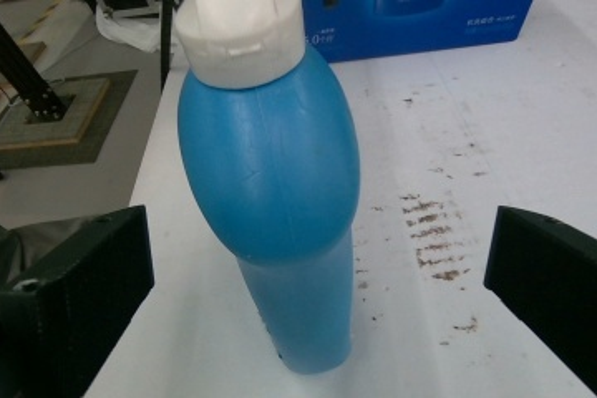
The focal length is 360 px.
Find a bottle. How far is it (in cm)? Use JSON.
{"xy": [277, 184], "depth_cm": 9.1}
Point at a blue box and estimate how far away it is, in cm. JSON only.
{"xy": [422, 25], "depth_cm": 36.5}
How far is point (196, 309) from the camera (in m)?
0.244
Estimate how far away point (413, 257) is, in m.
0.245
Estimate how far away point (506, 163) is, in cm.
28.3
